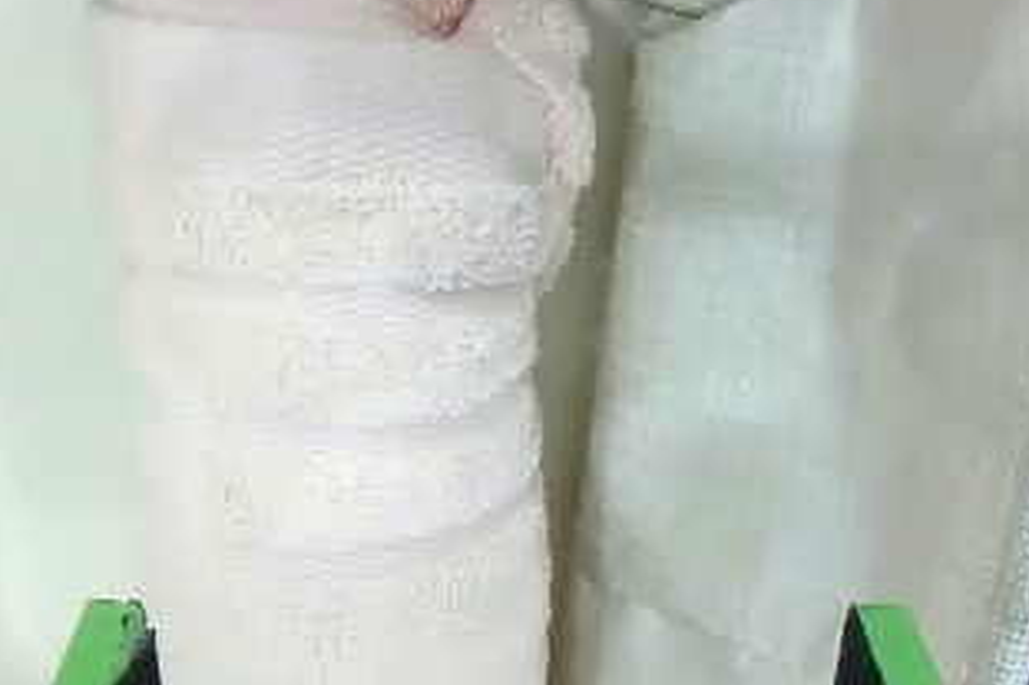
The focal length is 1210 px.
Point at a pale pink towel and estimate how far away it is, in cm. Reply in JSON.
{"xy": [342, 521], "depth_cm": 16.6}
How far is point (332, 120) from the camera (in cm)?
14.9
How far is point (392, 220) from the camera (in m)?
0.151
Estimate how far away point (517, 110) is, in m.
0.159
